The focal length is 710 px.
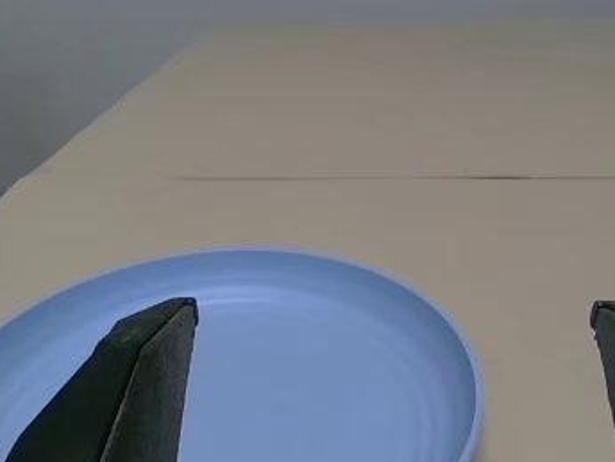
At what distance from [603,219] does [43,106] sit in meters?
1.35

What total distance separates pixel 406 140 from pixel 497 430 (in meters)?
0.33

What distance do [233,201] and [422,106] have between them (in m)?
0.24

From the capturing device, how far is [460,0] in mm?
1237

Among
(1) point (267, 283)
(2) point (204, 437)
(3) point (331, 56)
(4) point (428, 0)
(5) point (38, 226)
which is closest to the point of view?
(2) point (204, 437)

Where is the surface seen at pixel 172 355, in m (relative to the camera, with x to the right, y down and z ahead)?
(-0.021, 0.020, 0.111)

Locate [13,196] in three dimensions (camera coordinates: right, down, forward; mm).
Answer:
(-203, -24, 493)

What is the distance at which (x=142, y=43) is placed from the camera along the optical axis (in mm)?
1399

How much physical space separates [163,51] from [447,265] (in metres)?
1.15

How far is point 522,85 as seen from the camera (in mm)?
680

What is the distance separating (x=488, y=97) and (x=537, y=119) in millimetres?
78

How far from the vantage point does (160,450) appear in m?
0.10

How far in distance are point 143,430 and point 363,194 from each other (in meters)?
0.37

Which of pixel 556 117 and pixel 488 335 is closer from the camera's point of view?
pixel 488 335

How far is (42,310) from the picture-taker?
302 mm

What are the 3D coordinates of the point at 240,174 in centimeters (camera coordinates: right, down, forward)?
(-4.7, -4.0, 50.2)

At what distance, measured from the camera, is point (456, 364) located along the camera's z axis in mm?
261

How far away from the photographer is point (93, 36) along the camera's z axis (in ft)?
4.63

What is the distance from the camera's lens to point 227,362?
0.29m

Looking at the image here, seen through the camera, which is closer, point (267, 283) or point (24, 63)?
point (267, 283)

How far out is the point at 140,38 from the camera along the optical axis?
1393mm

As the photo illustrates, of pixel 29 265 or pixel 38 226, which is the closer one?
pixel 29 265

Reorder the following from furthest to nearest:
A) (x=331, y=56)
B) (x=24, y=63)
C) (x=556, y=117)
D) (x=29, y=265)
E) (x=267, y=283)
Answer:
(x=24, y=63)
(x=331, y=56)
(x=556, y=117)
(x=29, y=265)
(x=267, y=283)
